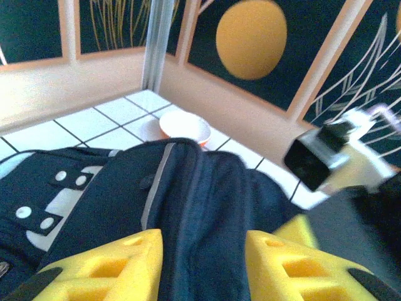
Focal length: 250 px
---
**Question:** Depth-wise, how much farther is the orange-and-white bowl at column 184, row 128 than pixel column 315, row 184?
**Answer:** 38 centimetres.

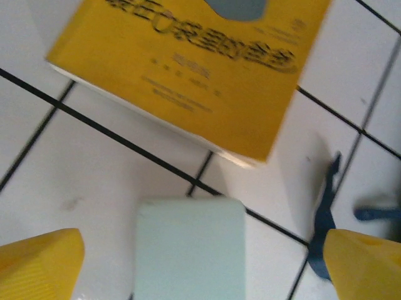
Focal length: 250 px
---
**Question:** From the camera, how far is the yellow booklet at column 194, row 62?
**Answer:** 15 centimetres.

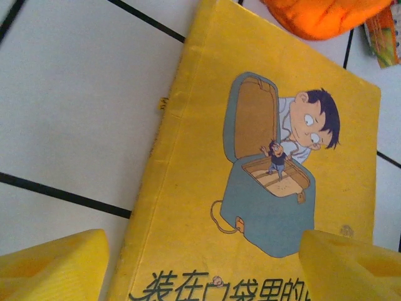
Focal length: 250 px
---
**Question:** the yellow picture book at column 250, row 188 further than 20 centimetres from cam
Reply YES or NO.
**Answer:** NO.

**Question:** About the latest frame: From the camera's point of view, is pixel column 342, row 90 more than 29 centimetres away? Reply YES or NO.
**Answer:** NO.

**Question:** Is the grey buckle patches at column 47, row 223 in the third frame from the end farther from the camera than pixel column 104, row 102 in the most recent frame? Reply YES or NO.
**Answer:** YES.

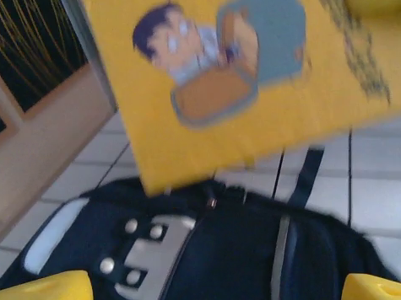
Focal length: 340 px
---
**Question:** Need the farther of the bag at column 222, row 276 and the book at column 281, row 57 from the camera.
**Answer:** The bag.

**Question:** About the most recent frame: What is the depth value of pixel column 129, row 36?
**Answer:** 21 centimetres.

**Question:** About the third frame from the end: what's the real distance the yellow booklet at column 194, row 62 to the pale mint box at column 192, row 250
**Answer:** 11 centimetres.

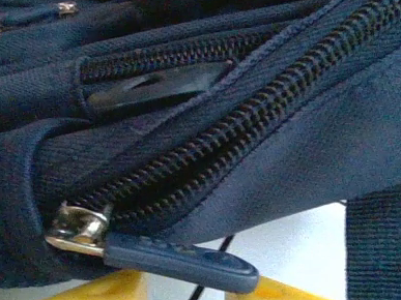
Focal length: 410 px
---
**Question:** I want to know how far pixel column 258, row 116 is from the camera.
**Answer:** 8 centimetres.

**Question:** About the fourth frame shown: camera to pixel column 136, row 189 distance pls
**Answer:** 46 centimetres.

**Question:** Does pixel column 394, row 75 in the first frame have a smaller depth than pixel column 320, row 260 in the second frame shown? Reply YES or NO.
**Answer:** NO.

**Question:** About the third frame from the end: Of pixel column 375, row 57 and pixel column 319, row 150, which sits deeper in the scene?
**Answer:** Pixel column 375, row 57.

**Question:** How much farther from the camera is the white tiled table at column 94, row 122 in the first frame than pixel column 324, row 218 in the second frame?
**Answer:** 38 centimetres.

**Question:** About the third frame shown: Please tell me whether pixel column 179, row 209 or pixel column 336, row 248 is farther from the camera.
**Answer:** Pixel column 179, row 209.

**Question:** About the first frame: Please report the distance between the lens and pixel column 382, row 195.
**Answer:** 16 centimetres.

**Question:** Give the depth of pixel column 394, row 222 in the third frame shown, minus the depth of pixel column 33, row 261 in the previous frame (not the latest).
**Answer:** -17 centimetres.

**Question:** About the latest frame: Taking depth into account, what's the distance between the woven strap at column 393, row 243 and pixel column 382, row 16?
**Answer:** 6 centimetres.

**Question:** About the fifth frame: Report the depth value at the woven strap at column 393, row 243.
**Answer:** 11 centimetres.

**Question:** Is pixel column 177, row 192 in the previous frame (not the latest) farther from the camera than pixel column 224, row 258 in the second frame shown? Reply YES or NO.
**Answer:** YES.

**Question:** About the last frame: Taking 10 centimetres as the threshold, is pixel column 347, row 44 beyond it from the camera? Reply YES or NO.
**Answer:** NO.

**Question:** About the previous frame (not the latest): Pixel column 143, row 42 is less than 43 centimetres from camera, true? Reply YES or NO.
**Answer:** YES.

